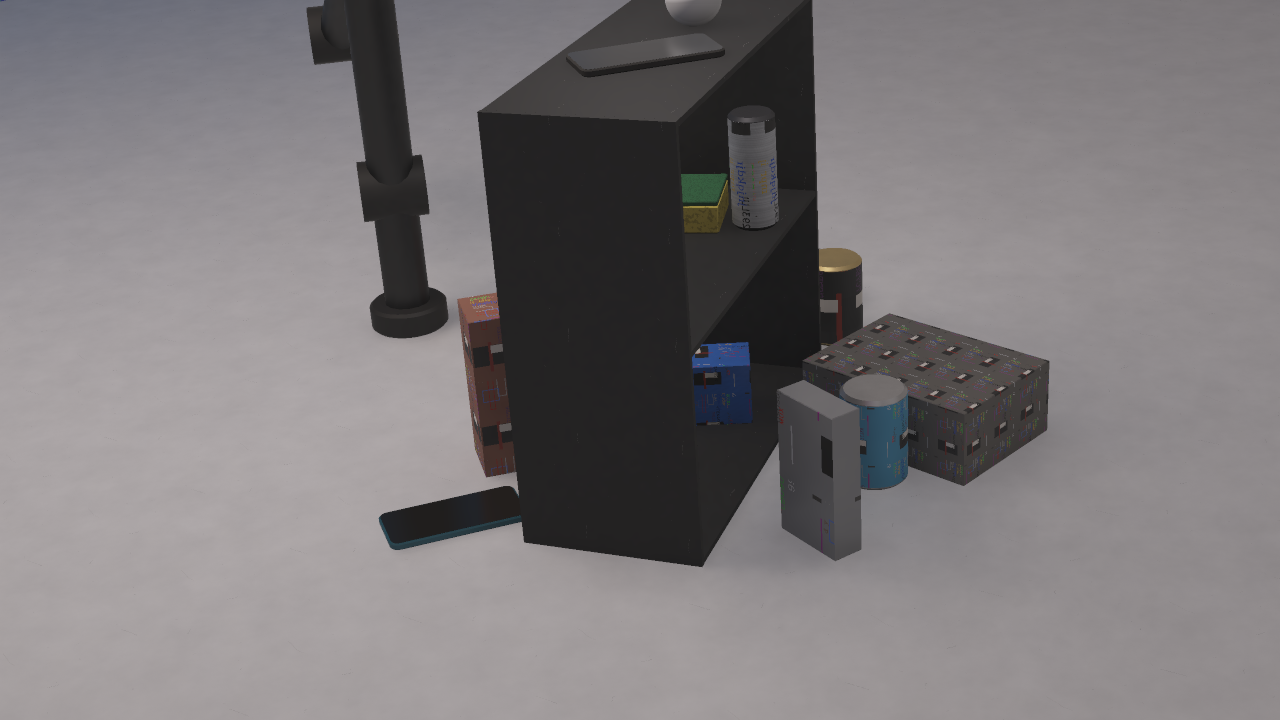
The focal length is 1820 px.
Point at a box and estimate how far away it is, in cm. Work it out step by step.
Position in the image: (820, 469)
Edges: (818, 388), (820, 551)
Span in pixels = √((820 − 818)² + (551 − 388)²) = 163 px
Real span ≈ 17.4 cm
Depth = focal length × real span ÷ span in pixels = 1820 × 17.4 ÷ 163 = 194.3 cm
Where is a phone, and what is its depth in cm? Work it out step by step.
Position in the image: (644, 55)
Edges: (572, 66), (718, 44)
Span in pixels = √((718 − 572)² + (66 − 44)²) = 148 px
Real span ≈ 15.5 cm
Depth = focal length × real span ÷ span in pixels = 1820 × 15.5 ÷ 148 = 190.6 cm
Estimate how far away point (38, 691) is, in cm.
175.8
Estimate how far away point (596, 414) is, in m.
1.846
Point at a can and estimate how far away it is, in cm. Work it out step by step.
Position in the image: (880, 428)
Edges: (874, 374), (874, 489)
Span in pixels = 489 − 374 = 115 px
Real span ≈ 12.6 cm
Depth = focal length × real span ÷ span in pixels = 1820 × 12.6 ÷ 115 = 199.4 cm
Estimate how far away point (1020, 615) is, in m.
1.764
